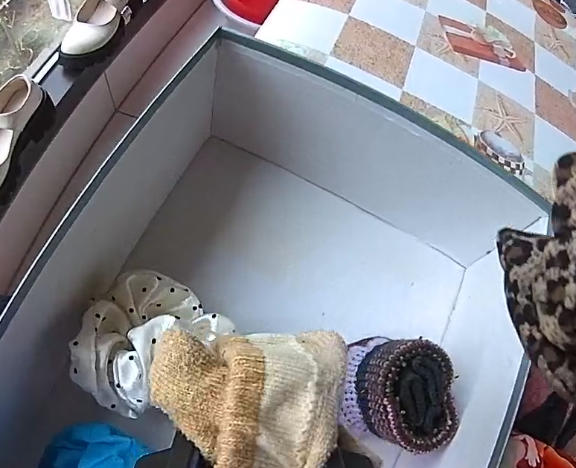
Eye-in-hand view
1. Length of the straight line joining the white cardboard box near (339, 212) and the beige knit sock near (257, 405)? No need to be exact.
22 cm
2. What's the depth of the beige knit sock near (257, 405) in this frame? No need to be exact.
8 cm
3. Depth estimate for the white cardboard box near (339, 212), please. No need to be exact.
30 cm
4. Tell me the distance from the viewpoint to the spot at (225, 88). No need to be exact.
26 cm
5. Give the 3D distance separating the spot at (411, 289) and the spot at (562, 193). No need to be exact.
19 cm
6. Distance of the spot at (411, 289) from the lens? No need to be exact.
28 cm
